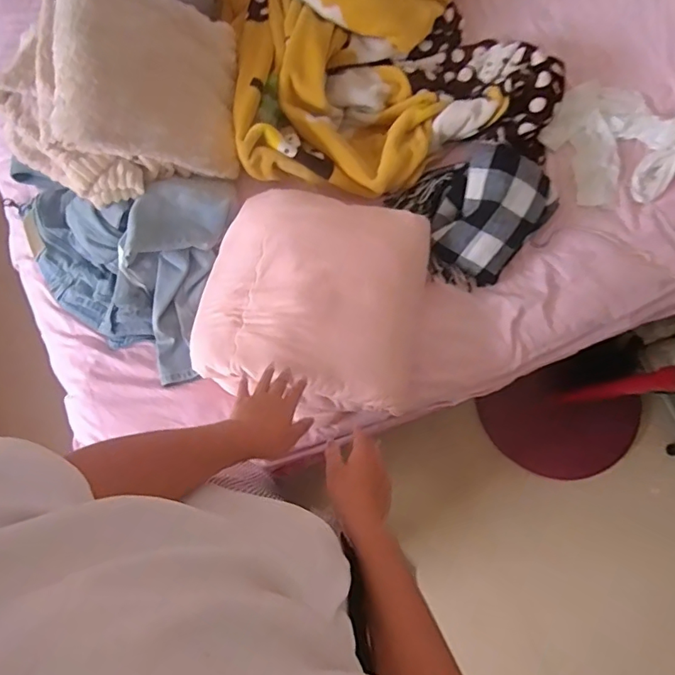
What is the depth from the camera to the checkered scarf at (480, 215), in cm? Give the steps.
Edges: (428, 261), (550, 180)
Actual span across the line of sight ≈ 26.7 cm
Apparent span = √((550 − 428)² + (261 − 180)²) = 146 px
Focal length ≈ 500 px
Depth = focal length × actual span ÷ apparent span = 500 × 26.7 ÷ 146 = 91.4 cm
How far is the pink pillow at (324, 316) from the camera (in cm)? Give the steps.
Edges: (201, 295), (415, 333)
Actual span across the line of sight ≈ 36.9 cm
Apparent span = √((415 − 201)² + (333 − 295)²) = 217 px
Depth = focal length × actual span ÷ apparent span = 500 × 36.9 ÷ 217 = 85.0 cm
